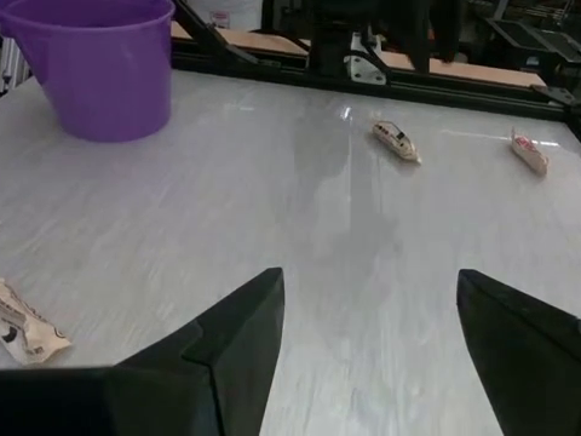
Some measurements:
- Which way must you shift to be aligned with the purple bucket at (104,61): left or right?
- left
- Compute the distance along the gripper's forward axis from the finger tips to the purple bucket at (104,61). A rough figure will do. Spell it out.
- twenty-six centimetres
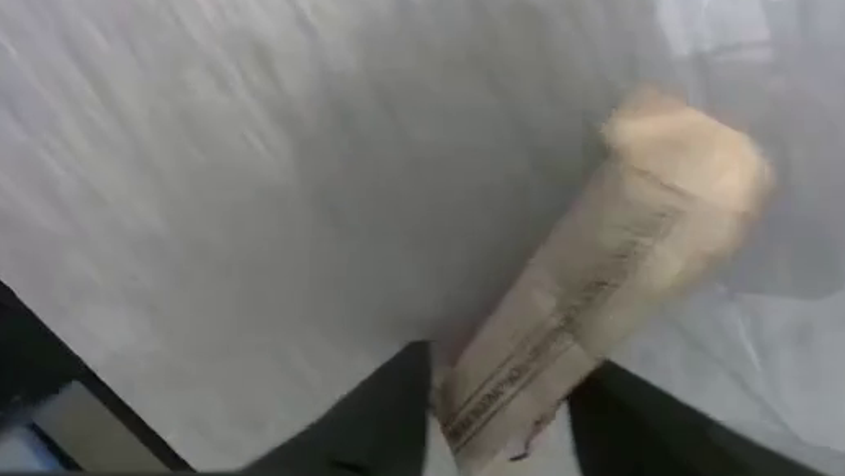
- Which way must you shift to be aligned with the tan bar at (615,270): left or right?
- right
